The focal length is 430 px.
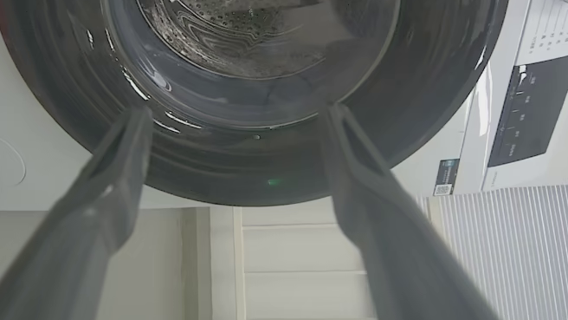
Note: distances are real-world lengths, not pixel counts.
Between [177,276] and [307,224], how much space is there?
0.67m

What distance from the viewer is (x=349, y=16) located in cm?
44.6

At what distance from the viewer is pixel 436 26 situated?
1.368ft

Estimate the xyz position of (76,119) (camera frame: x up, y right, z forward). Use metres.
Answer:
(0.044, -0.234, 0.461)

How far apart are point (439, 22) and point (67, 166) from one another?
1.649ft

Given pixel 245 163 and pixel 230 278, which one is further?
pixel 230 278

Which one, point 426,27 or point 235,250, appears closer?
point 426,27

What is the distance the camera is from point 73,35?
1.353 feet

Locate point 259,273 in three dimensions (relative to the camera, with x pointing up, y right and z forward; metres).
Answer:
(-0.540, -0.127, 2.163)

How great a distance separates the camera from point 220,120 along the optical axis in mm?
516

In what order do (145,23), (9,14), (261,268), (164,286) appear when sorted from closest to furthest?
(9,14) < (145,23) < (164,286) < (261,268)

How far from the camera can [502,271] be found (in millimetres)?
1988

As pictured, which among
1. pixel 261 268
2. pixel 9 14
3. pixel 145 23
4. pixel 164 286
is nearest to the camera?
pixel 9 14

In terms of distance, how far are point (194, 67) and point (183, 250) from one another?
1.50m

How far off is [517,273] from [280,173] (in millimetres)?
1816

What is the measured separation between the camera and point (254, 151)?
524 millimetres

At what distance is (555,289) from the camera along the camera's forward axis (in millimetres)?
1945

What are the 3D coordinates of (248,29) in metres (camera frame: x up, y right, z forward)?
(0.152, -0.043, 0.480)

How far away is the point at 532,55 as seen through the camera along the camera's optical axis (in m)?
0.49

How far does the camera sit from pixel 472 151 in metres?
0.58

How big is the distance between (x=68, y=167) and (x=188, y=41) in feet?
0.83

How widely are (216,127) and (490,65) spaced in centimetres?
32.8

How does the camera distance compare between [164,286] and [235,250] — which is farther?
[235,250]
